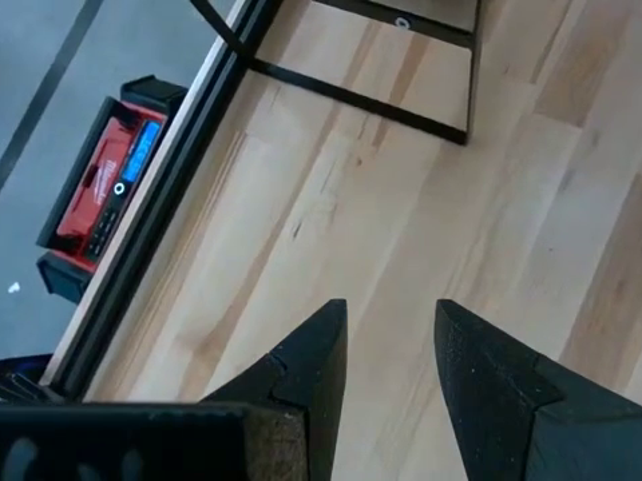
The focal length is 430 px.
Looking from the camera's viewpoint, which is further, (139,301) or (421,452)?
(139,301)

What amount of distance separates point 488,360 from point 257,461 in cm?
4.8

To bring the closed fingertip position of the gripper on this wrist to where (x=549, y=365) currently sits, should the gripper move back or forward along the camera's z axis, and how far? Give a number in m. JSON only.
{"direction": "back", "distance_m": 0.041}

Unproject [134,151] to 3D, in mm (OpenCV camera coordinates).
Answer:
(-399, -192, 967)

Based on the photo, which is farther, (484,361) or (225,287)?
(225,287)

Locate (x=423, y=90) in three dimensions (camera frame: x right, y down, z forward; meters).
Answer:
(0.082, -0.120, 0.340)

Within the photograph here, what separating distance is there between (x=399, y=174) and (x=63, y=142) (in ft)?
5.084

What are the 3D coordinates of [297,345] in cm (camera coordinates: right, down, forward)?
(-0.4, 1.9, 7.8)

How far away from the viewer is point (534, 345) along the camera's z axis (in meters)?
0.284

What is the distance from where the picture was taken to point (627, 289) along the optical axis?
27.4 centimetres

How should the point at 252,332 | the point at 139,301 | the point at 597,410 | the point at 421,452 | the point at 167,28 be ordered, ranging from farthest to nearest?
the point at 167,28 > the point at 139,301 > the point at 252,332 > the point at 421,452 > the point at 597,410

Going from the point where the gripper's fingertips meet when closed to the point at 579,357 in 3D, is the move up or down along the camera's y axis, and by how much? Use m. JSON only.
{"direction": "down", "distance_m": 0.059}

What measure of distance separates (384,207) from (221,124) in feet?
0.534

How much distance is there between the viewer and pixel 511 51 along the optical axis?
0.326 metres

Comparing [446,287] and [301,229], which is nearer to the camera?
[446,287]

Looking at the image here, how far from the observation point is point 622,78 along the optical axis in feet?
0.982

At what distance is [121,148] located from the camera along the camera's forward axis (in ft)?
3.204

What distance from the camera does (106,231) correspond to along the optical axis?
3.109ft

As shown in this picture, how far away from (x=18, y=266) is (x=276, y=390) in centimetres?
173.8

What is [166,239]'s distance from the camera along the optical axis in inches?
14.87

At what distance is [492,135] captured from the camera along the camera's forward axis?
0.318 m

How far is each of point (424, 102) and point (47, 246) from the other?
0.855m

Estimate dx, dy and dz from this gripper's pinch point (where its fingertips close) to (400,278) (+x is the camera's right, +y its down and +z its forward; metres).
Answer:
(0.040, 0.008, 0.210)

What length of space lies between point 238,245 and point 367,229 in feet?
0.348

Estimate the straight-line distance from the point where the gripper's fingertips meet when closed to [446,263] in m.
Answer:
0.215

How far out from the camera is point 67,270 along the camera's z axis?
36.85 inches

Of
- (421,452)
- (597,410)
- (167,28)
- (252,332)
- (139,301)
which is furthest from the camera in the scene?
(167,28)
